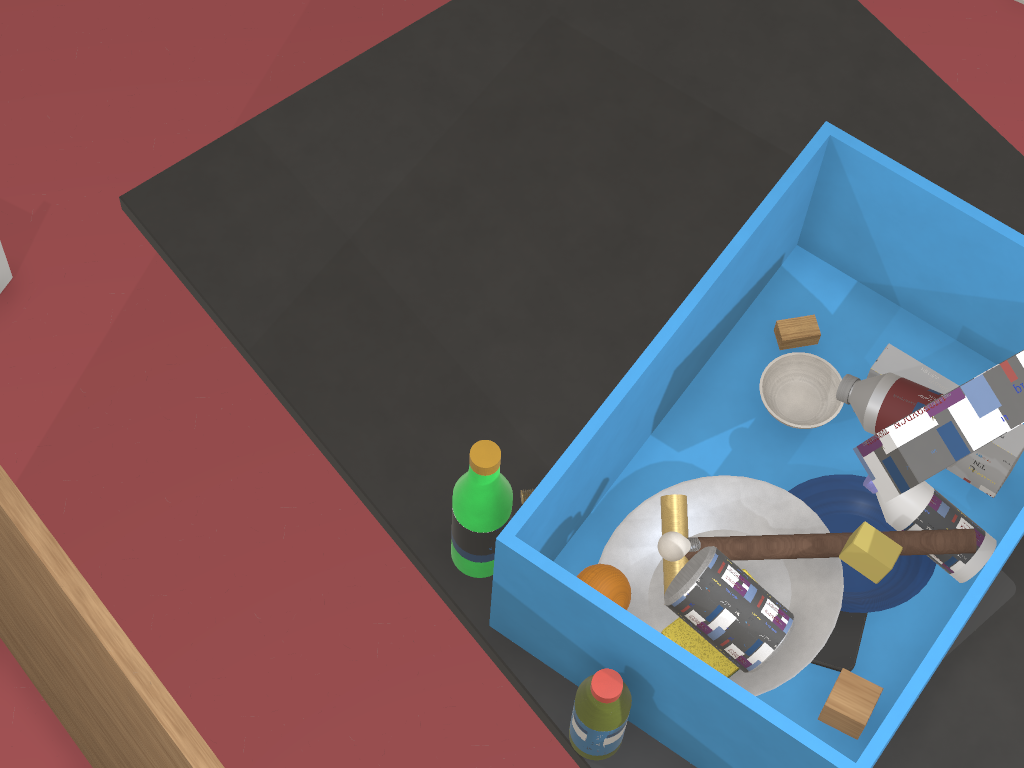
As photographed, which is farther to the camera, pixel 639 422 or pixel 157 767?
pixel 639 422

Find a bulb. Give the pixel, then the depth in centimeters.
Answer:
(676, 546), 202.8 centimeters

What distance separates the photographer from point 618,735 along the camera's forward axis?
200.4 centimetres

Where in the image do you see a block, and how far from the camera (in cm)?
[870, 552], 201.5 cm

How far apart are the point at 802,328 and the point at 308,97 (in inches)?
25.46

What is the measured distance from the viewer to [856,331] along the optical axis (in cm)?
229.8

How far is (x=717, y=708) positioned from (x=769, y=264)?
0.578m

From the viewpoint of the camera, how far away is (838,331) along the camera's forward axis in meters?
2.297

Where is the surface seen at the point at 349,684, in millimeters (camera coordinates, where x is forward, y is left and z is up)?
(2747, 218, -403)

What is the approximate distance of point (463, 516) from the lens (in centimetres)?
202.3

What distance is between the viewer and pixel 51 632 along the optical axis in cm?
203.8

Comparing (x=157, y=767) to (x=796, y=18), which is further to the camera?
(x=796, y=18)

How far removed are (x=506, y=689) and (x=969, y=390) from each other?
97.2cm

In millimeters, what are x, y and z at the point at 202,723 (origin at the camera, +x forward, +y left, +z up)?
(2713, 410, -450)

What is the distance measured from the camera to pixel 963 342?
7.521ft

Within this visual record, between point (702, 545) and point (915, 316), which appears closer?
point (702, 545)

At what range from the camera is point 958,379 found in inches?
89.52

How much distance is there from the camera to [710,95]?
2450mm

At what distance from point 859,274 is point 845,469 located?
24.2 centimetres
